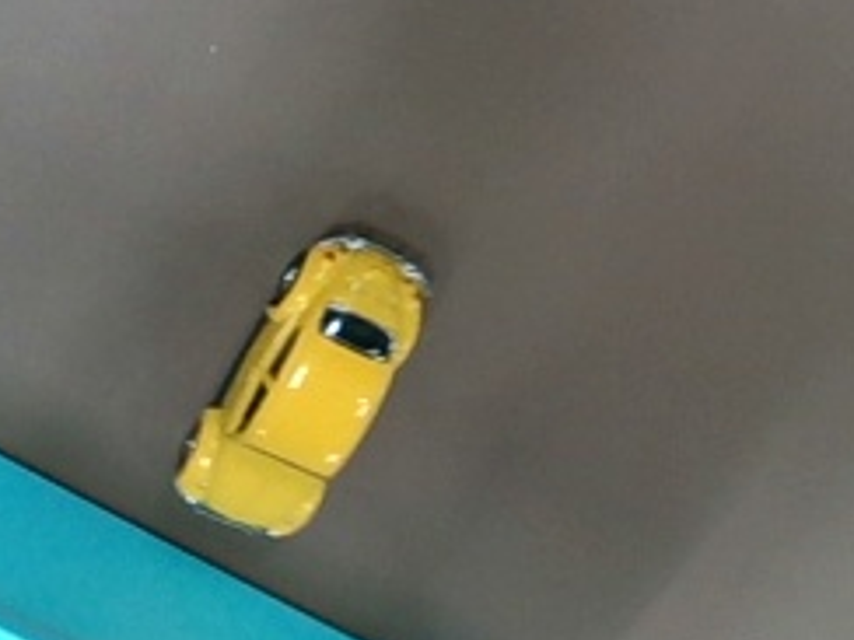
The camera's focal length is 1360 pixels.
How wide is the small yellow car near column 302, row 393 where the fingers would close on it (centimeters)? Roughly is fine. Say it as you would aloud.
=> five centimetres
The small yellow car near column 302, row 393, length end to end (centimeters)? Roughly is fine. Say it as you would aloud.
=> eleven centimetres
